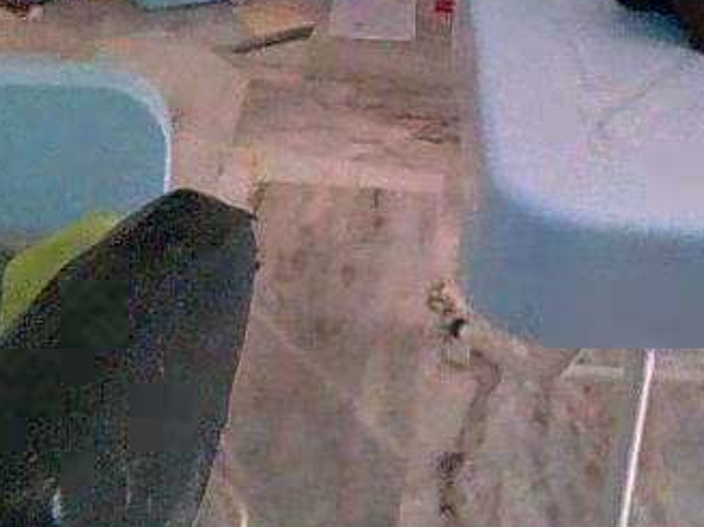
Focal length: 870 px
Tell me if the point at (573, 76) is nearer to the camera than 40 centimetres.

yes

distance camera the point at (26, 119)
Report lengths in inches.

Somewhere near 16.9 inches.

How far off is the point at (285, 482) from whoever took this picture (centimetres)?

The point at (285, 482) sits about 99.2 centimetres away.

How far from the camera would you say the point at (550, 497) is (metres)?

Estimated at 0.980 metres.

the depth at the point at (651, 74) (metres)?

The depth is 0.248 metres.

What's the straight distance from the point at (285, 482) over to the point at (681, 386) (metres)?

Somewhere around 0.506 metres.

